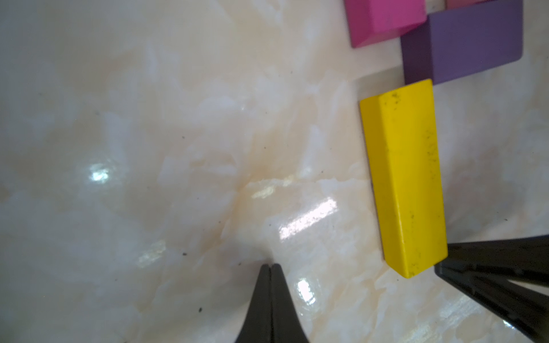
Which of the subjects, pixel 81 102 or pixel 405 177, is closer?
pixel 81 102

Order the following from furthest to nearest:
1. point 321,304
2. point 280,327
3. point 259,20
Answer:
point 321,304 → point 259,20 → point 280,327

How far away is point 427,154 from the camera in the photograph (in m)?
0.092

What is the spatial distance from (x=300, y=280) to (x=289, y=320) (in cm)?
4.3

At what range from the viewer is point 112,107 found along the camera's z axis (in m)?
0.073

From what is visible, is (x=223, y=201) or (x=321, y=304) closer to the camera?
(x=223, y=201)

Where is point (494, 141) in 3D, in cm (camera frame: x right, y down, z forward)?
(14.4, -1.6, 12.4)

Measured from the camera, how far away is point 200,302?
0.092 metres

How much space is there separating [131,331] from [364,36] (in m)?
0.161

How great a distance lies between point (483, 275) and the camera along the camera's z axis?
9.7cm

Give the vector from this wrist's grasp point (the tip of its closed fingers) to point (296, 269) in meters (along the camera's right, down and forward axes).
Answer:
(0.013, 0.000, 0.007)

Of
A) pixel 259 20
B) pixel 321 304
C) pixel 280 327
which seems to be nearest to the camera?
pixel 280 327

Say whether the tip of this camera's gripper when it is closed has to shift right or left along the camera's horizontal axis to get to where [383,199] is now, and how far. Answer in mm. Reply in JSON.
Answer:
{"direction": "right", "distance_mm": 58}

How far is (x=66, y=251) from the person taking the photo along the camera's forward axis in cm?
7.6

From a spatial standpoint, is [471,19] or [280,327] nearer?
[280,327]

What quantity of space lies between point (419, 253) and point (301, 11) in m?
0.125

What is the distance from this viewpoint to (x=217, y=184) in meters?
0.086

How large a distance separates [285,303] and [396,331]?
0.362 feet

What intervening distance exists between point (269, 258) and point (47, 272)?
0.090m

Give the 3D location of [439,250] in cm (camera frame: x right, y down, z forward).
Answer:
(8.8, 4.1, 10.1)

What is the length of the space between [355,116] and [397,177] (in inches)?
1.34

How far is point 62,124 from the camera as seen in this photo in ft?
0.231

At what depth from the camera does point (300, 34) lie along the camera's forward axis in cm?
8.6

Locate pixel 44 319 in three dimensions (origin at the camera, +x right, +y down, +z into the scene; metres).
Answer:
(-0.092, 0.058, 0.077)

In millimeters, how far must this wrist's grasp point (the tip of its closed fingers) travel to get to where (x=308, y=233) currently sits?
27

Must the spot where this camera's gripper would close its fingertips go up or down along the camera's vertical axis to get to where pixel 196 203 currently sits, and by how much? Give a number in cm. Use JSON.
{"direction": "up", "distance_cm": 3.5}

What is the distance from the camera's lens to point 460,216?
0.412ft
